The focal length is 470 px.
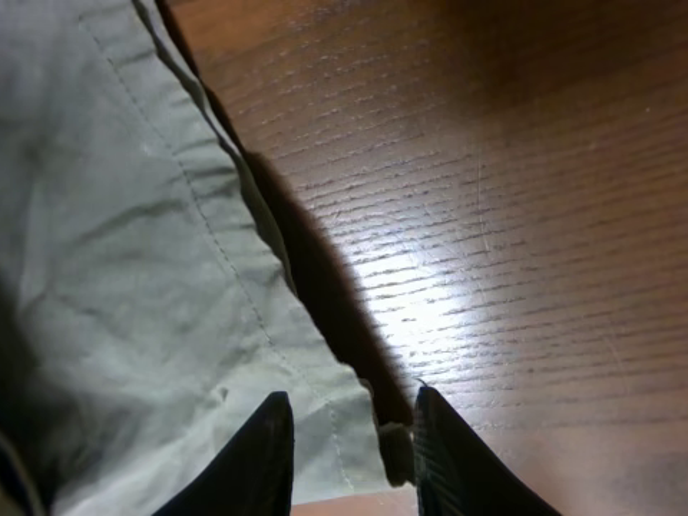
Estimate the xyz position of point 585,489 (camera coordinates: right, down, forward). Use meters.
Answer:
(0.101, 0.097, 0.192)

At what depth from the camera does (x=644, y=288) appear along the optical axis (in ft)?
0.486

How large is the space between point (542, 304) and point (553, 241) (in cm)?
2.4

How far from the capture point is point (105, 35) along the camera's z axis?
14.4cm

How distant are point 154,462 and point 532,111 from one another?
0.229m

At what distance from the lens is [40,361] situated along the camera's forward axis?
216mm

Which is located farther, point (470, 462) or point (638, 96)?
point (638, 96)

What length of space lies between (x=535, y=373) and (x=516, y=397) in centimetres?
1.4

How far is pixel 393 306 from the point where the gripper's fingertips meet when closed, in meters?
0.079

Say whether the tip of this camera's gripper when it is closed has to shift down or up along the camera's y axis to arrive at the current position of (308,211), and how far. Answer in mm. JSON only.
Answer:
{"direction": "up", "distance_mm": 50}

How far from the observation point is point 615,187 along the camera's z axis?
0.446ft

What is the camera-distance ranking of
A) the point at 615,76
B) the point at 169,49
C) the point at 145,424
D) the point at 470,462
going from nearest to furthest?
the point at 470,462 < the point at 615,76 < the point at 169,49 < the point at 145,424

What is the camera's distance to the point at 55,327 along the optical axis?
0.205 meters

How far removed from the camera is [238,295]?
177 millimetres

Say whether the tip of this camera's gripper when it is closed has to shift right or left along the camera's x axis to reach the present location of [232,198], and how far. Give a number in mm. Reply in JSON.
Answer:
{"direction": "left", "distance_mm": 39}

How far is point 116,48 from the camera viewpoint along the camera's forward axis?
145mm

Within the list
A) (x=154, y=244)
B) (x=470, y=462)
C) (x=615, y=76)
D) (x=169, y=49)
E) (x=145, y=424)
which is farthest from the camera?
(x=145, y=424)

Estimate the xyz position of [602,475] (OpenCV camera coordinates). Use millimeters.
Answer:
(106, 89, 187)

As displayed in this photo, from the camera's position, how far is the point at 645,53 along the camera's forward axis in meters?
0.120

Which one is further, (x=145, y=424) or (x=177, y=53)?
(x=145, y=424)

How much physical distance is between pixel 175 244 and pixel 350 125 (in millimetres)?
80

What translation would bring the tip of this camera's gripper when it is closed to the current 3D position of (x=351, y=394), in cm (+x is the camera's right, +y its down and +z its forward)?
(0.2, 2.0, 8.9)

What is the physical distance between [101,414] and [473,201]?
0.199m

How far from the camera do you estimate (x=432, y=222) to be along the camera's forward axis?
0.501 ft

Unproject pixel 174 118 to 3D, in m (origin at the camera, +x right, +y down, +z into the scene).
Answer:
(-0.056, -0.046, 0.152)

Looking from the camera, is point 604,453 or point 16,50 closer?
point 16,50
